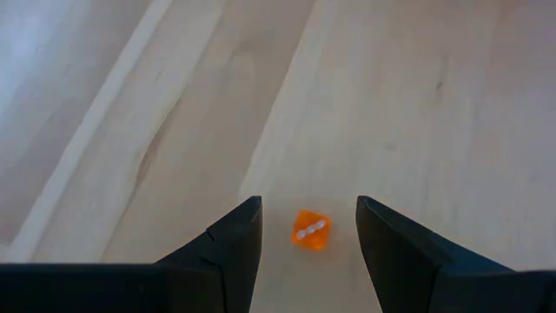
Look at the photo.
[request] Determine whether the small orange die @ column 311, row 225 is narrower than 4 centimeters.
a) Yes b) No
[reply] a)
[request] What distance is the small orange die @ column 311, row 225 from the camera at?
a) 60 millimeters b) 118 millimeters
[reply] b)
